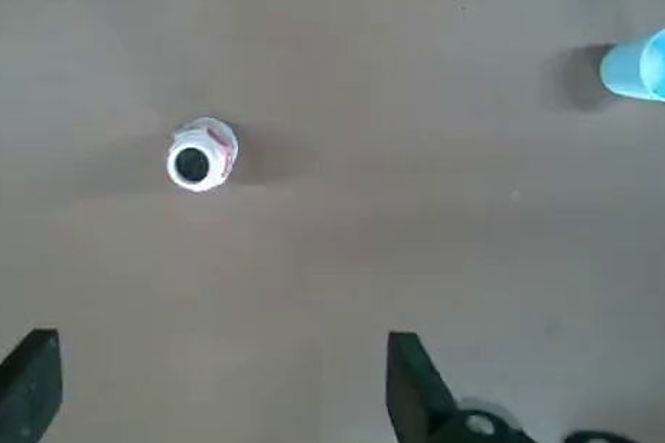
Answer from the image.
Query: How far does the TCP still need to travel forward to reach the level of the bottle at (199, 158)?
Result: 30.2 centimeters.
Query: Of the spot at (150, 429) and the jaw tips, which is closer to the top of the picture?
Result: The jaw tips.
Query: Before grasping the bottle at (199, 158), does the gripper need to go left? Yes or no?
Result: Yes.
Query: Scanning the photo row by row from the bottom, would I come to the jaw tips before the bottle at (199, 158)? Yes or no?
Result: Yes.
